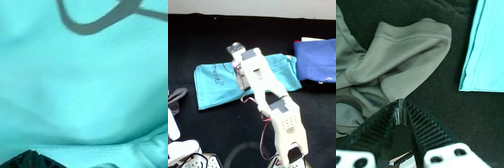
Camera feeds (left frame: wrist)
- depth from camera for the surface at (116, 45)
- 5.3 inches.
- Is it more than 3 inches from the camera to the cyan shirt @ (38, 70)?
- Yes.
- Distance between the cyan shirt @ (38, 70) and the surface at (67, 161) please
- 1.6 inches.
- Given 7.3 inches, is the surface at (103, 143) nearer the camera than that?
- Yes.
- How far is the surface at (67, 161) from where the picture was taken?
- 5.6 inches.
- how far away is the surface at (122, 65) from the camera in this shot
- 5.3 inches.
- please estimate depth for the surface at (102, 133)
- 5.7 inches.
